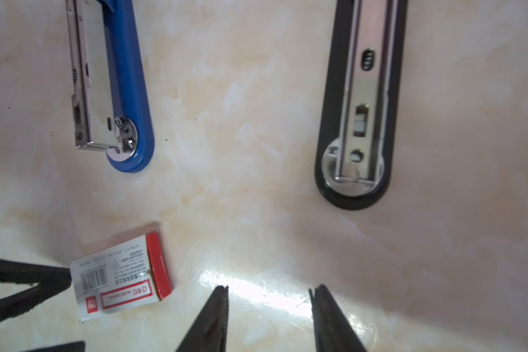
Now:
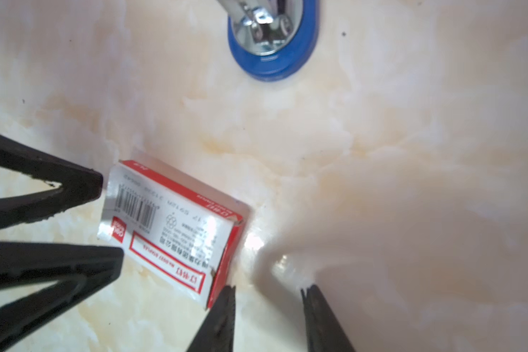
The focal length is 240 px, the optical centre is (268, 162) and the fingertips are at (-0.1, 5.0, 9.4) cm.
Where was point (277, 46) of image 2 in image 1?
[130, 153]
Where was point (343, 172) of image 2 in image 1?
[180, 216]
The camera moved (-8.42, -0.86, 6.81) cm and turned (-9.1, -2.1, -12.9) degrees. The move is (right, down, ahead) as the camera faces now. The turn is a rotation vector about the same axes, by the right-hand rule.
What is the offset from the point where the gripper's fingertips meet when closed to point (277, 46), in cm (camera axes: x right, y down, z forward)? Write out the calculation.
Match in image 1: (130, 153)
Lens distortion: small
Corrected for the turn = (130, 153) rotated by (9.1, 2.1, 12.9) degrees = (147, 85)
Parallax in x = 147 - 277 = -130 px
Pixels from centre = 147 - 268 = -121 px
Depth = (focal length * move right - pixels from centre * move ahead) / parallax = (240 * (-8.42) - (-121) * 6.81) / (-130) = (-2020.8 - (-824.01)) / (-130) = -1196.79 / (-130) = 9.2 cm
Right of the camera ≈ 0.4 cm
Down from the camera ≈ -4.2 cm
Offset = (right, down, depth) - fingertips = (0.4, -4.2, 9.2) - (-0.1, 5.0, 9.4) = (0.5, -9.2, -0.2) cm
Is that point where the fingertips would close? no
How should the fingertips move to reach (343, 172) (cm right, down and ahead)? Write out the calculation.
Match in image 1: (180, 216)
Lens distortion: small
Corrected for the turn = (180, 216) rotated by (9.1, 2.1, 12.9) degrees = (186, 158)
Parallax in x = 186 - 343 = -157 px
Pixels from centre = 186 - 268 = -82 px
Depth = (focal length * move right - pixels from centre * move ahead) / parallax = (240 * (-8.42) - (-82) * 6.81) / (-157) = (-2020.8 - (-558.42)) / (-157) = -1462.38 / (-157) = 9.3 cm
Right of the camera = (x - centre x) * depth / focal length = (343 - 268) * 9.3 / 240 = 2.9 cm
Down from the camera = (y - centre y) * depth / focal length = (172 - 162) * 9.3 / 240 = 0.4 cm
Offset = (right, down, depth) - fingertips = (2.9, 0.4, 9.3) - (-0.1, 5.0, 9.4) = (3.0, -4.6, -0.1) cm
Is that point where the fingertips would close? no
